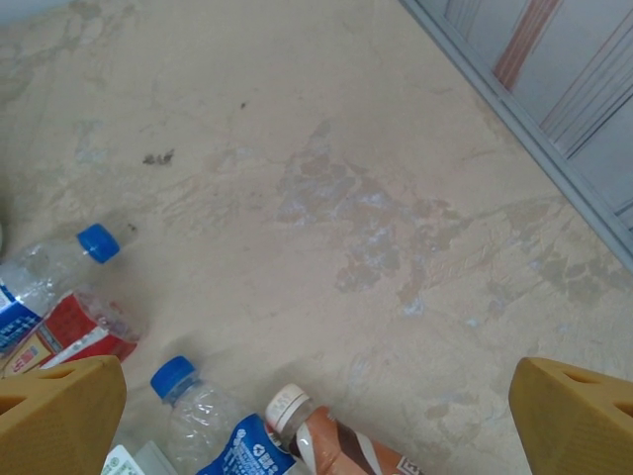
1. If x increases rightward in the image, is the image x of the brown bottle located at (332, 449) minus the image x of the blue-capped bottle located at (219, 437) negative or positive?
positive
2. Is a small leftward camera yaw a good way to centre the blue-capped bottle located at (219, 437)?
yes
